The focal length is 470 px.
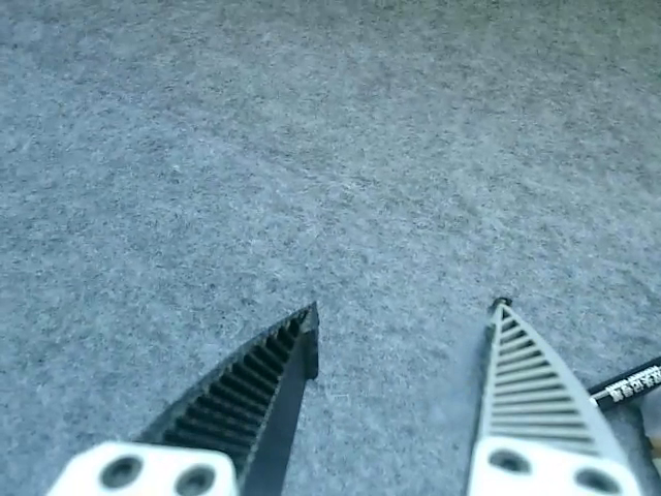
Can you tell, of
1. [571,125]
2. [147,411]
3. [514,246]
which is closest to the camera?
[147,411]

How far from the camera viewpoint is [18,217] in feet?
0.764

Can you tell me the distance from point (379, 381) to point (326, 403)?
24 mm

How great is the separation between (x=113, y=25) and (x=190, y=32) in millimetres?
52

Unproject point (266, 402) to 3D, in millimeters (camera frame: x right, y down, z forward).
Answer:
(-13, 33, 98)

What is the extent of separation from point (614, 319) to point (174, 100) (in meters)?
0.260

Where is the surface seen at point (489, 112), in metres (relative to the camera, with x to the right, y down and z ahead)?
(0.094, -0.079, 0.279)

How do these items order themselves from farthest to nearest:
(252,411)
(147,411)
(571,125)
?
(571,125), (147,411), (252,411)

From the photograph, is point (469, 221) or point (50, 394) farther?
point (469, 221)

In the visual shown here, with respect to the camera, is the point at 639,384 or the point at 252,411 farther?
the point at 639,384

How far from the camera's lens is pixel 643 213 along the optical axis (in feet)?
0.803

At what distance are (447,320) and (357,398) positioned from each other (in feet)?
0.178

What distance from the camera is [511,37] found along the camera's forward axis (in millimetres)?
314

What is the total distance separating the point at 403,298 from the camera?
0.218 metres

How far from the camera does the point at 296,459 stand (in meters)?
0.182

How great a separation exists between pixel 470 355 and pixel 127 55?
26.9 cm

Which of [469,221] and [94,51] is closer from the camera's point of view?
[469,221]

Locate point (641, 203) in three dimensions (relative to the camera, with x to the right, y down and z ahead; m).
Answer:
(0.164, -0.022, 0.248)

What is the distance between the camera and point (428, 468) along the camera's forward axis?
18.2cm

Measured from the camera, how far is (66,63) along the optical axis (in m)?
0.290

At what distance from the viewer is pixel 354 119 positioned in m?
0.274

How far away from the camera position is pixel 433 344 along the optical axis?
0.207 meters

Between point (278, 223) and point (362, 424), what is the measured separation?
0.338ft
